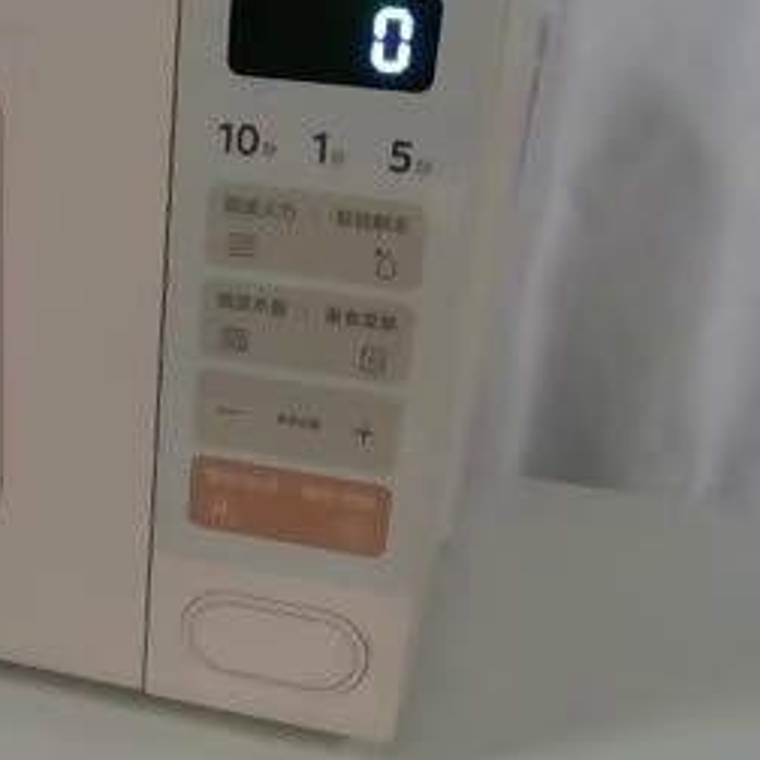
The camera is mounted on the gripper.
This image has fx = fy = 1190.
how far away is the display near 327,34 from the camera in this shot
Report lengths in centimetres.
Roughly 29.3 cm from the viewpoint.
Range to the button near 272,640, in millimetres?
Around 360 mm.
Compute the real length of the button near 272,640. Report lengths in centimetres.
I'd put the button near 272,640 at 5.6 cm.
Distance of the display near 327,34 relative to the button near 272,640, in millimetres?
Around 175 mm, point to point.
